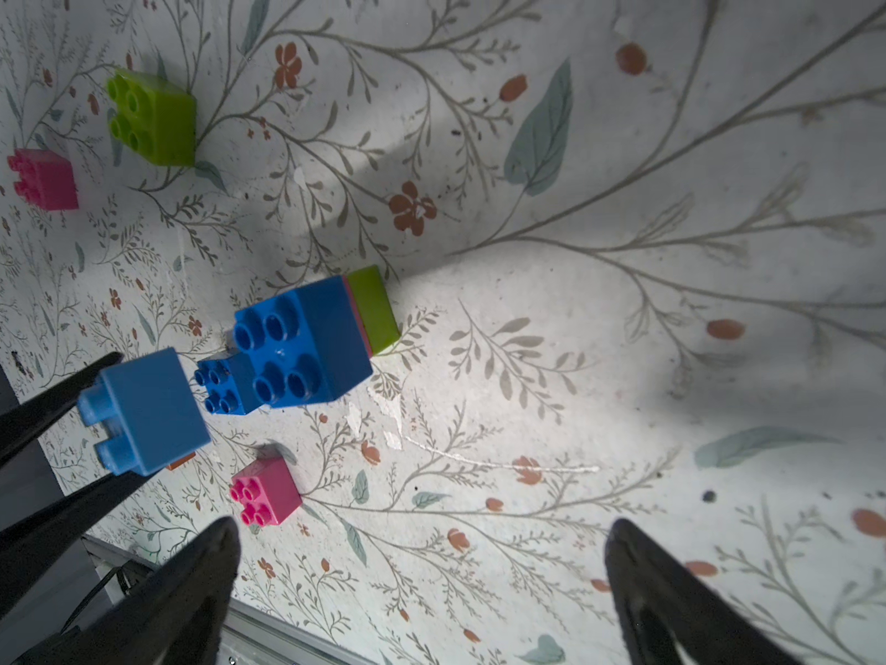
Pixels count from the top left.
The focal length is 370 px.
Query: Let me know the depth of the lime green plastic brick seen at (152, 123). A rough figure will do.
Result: The depth is 17 centimeters.
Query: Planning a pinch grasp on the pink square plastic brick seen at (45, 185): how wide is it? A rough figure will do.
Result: That'd be about 4 centimeters.
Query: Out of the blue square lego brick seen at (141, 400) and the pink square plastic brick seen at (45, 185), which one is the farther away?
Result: The pink square plastic brick is further.
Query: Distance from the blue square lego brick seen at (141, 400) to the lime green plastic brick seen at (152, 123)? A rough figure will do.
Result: About 13 centimeters apart.
